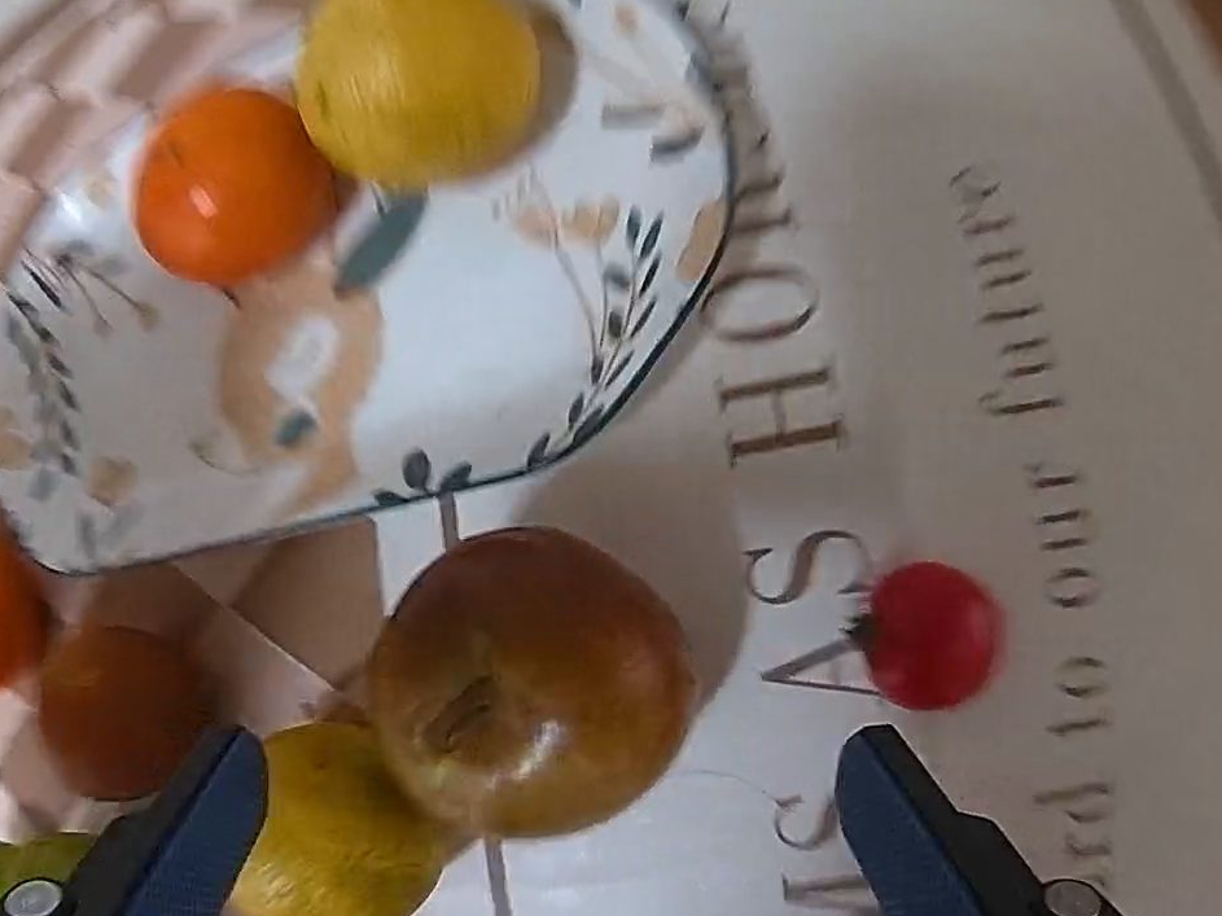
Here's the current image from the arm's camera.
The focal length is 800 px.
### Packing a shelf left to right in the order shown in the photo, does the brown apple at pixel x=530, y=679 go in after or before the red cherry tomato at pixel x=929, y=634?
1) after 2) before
2)

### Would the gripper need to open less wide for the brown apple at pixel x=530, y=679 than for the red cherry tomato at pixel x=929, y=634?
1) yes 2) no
2)

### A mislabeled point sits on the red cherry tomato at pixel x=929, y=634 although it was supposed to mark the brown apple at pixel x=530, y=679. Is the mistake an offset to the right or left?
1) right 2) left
1)

